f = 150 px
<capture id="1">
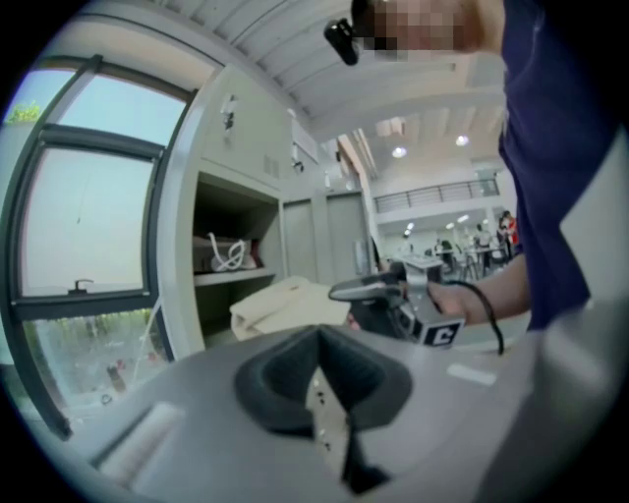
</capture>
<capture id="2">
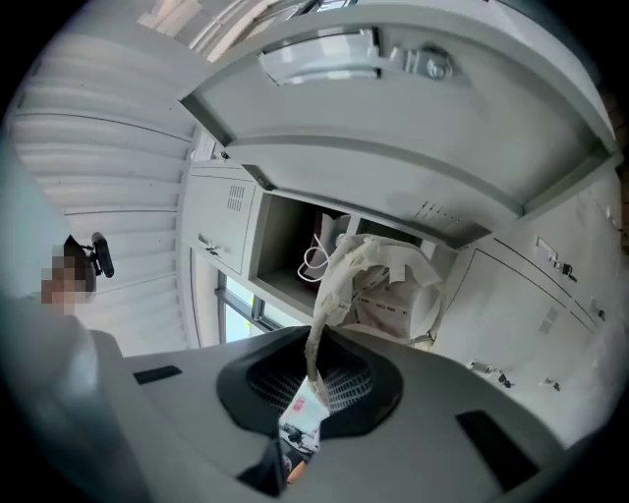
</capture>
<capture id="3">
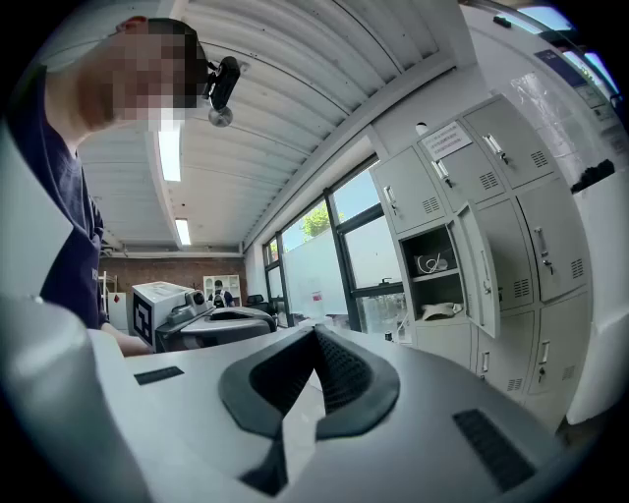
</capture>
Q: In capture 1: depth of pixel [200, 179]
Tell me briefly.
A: Roughly 248 mm.
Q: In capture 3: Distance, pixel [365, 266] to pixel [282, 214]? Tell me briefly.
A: Straight line: 1745 mm.
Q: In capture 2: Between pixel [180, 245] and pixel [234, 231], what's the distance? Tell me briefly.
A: They're about 1413 mm apart.
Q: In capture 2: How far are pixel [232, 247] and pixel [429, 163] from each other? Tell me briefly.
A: Straight line: 456 mm.
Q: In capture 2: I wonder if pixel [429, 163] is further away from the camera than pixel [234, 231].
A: no
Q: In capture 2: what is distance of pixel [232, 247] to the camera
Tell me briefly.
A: Looks like 396 mm.
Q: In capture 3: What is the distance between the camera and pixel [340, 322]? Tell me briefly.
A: Close to 1904 mm.
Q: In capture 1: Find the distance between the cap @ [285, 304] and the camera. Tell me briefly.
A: Maybe 219 mm.
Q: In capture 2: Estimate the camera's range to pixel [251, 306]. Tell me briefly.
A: Pixel [251, 306] sits about 1539 mm away.
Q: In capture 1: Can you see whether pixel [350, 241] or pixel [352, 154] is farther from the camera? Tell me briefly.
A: Pixel [352, 154] is deeper.
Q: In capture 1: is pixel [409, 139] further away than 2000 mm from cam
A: yes
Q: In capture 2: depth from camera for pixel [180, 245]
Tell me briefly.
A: It's roughly 1201 mm from the lens.
